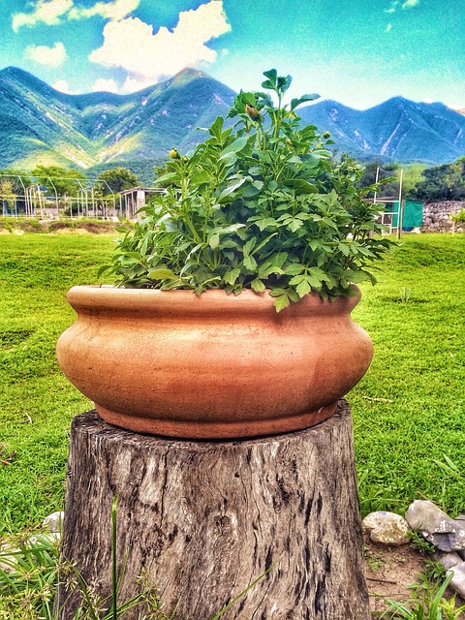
depth of the leafy plant at (257, 210)
~104.4 cm

Looking at this photo, what's the depth of the terracotta pot at (211, 358)?
~99.7 cm

Of the two, the tree stump at (220, 520) and the rock at (387, 528), which one is farther back?
the rock

Let me check the distance from the leafy plant at (257, 210) to the rock at (387, 528).
~75.0 cm

Farther one, point (32, 487) or point (100, 514)?
point (32, 487)

Check whether the distance from the camera to the pot rim at (198, 302) exceeds 200 cm. Yes or no?
no

From point (32, 487), how far is the tree stump at (220, 520)?
~90.5 cm

